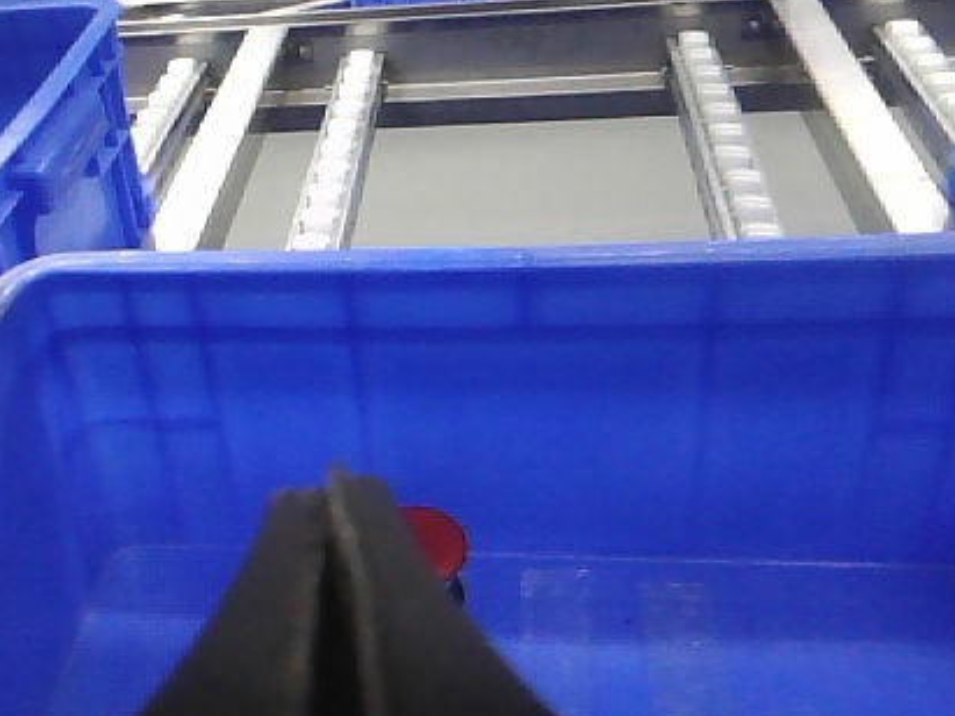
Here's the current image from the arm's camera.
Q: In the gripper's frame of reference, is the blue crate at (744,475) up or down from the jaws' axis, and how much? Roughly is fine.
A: 176 millimeters down
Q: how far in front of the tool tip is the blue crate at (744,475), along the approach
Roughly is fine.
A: 305 millimeters
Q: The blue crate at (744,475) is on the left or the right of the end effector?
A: Right
